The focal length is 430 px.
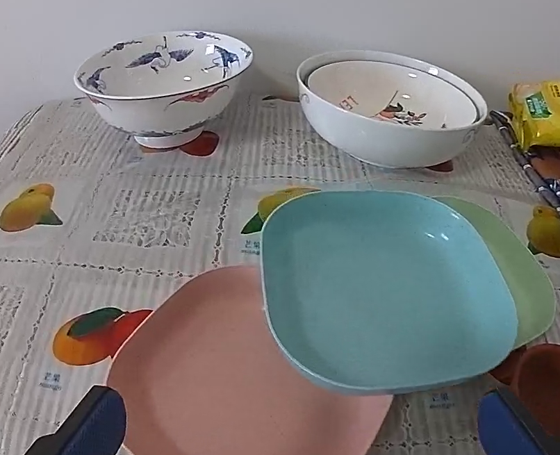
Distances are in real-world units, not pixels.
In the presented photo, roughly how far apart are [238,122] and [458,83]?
0.251 metres

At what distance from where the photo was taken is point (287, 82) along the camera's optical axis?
52.0cm

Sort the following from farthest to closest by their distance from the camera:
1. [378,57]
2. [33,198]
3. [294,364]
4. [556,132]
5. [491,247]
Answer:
1. [378,57]
2. [556,132]
3. [33,198]
4. [491,247]
5. [294,364]

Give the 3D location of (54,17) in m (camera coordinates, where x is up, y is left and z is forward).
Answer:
(0.275, 0.288, 0.445)

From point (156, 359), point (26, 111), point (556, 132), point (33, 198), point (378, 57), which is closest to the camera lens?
point (156, 359)

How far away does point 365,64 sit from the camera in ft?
1.548

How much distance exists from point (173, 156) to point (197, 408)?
259 mm

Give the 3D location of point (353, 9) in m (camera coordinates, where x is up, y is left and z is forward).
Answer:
(0.265, -0.084, 0.463)

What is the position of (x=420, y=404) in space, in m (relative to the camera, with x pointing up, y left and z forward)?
(-0.106, -0.084, 0.232)

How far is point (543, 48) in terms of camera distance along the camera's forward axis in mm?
474

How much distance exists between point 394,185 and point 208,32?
10.83 inches

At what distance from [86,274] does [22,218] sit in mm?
108

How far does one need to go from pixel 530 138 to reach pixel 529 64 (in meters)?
0.155

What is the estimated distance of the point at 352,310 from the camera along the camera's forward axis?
0.242 metres

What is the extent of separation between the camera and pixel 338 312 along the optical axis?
24.1cm

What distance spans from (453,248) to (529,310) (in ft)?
0.258

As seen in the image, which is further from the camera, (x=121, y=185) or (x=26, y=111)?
(x=26, y=111)

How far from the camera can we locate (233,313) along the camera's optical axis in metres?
0.262

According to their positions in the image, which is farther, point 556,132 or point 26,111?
point 26,111

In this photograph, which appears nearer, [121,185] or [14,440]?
[14,440]

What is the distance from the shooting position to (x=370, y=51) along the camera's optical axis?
0.475 m

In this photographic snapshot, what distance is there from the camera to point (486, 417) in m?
0.097

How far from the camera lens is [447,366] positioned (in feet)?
0.654
